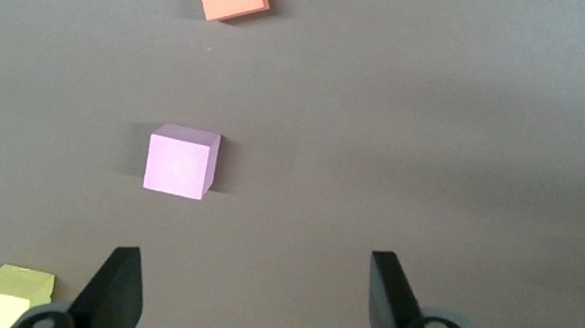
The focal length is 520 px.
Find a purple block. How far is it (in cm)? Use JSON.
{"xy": [183, 153], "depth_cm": 53.9}
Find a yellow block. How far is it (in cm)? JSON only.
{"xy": [12, 291], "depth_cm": 58.9}
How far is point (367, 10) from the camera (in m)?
0.568
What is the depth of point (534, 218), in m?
0.592
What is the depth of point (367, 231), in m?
0.603
